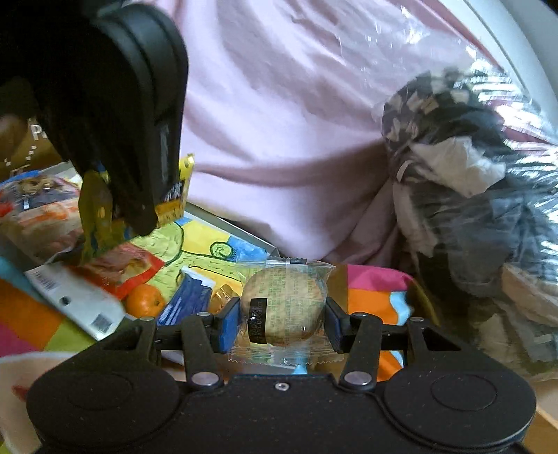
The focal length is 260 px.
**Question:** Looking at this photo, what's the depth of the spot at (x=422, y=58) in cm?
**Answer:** Roughly 29.9 cm from the viewpoint.

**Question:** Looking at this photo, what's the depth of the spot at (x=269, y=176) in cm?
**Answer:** Roughly 42.5 cm from the viewpoint.

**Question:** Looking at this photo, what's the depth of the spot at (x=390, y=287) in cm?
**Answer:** Roughly 30.6 cm from the viewpoint.

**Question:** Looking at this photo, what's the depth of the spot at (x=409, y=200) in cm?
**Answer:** Roughly 36.0 cm from the viewpoint.

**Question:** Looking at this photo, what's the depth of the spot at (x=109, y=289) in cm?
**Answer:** Roughly 15.6 cm from the viewpoint.

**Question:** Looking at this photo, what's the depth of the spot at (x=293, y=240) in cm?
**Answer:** Roughly 42.3 cm from the viewpoint.

